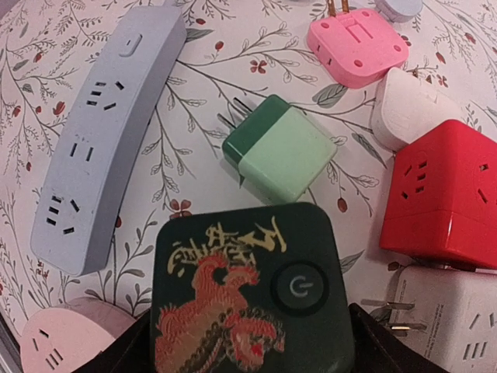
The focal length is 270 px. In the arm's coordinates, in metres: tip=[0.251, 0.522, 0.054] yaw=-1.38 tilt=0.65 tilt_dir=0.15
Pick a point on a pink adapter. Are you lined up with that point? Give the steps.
Pink adapter: pixel (356, 44)
Going straight down, the gripper lands at: (252, 321)
Offset right in the picture ≈ 0.073 m
Offset up in the picture ≈ 0.151 m
Picture right, in the arm's axes = (cos(yaw), sin(yaw)) = (cos(-1.38), sin(-1.38)) = (0.190, -0.982)
Picture up, in the arm's axes = (-sin(yaw), cos(yaw)) = (0.982, 0.190)
Move = offset right × picture right + offset up × picture up = 0.073 × (0.190, -0.982) + 0.151 × (0.982, 0.190) = (0.162, -0.043) m
New position = tip + move = (0.251, 0.522) + (0.162, -0.043) = (0.413, 0.479) m
Distance to move = √(0.162² + (-0.043)²) = 0.168 m
Lined up (within 0.02 m)? 0.168 ≥ 0.02, so no
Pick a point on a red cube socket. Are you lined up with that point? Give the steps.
Red cube socket: pixel (440, 217)
Going straight down, the gripper lands at: (252, 321)
Offset right in the picture ≈ 0.076 m
Offset up in the picture ≈ 0.035 m
Picture right, in the arm's axes = (cos(yaw), sin(yaw)) = (cos(-1.38), sin(-1.38)) = (0.190, -0.982)
Picture up, in the arm's axes = (-sin(yaw), cos(yaw)) = (0.982, 0.190)
Move = offset right × picture right + offset up × picture up = 0.076 × (0.190, -0.982) + 0.035 × (0.982, 0.190) = (0.049, -0.068) m
New position = tip + move = (0.251, 0.522) + (0.049, -0.068) = (0.300, 0.454) m
Distance to move = √(0.049² + (-0.068)²) = 0.084 m
Lined up (within 0.02 m)? 0.084 ≥ 0.02, so no
